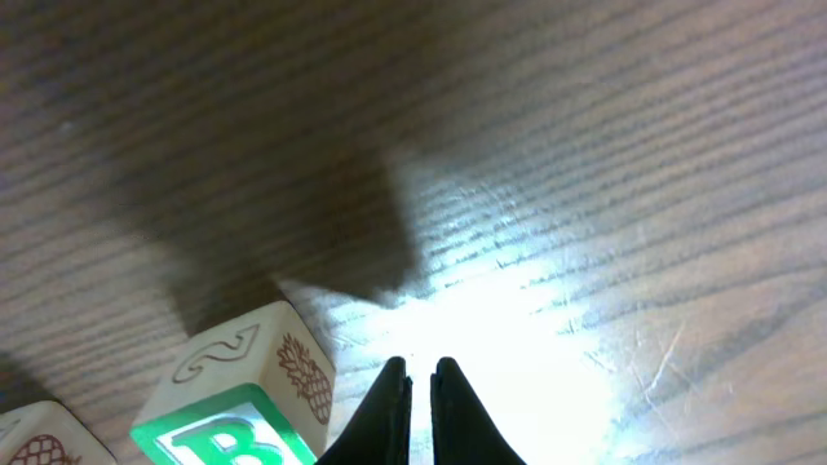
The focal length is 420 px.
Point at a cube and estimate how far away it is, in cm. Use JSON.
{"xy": [239, 402], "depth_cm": 8.7}
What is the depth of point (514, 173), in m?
0.100
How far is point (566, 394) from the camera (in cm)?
12.9
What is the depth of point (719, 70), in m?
0.094
